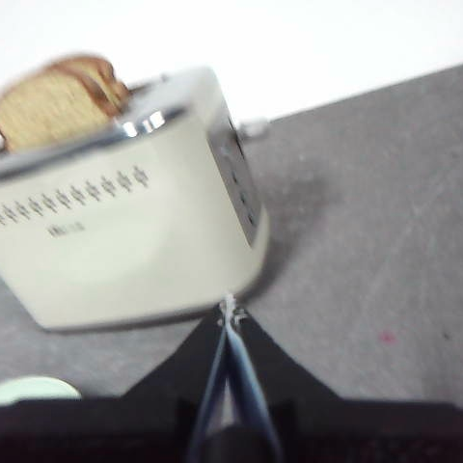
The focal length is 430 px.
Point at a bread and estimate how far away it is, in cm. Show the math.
Location: (65, 101)
Edge pixels: (0, 133), (113, 77)
Span in pixels = sqrt((113 - 0)**2 + (133 - 77)**2) = 126 px
True span ~ 10.8 cm
Distance = focal length * true span / span in pixels = 430 * 10.8 / 126 = 36.9 cm
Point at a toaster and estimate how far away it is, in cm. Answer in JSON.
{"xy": [131, 222], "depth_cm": 33.4}
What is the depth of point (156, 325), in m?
0.405
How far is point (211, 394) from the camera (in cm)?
9.5
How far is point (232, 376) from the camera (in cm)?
11.0
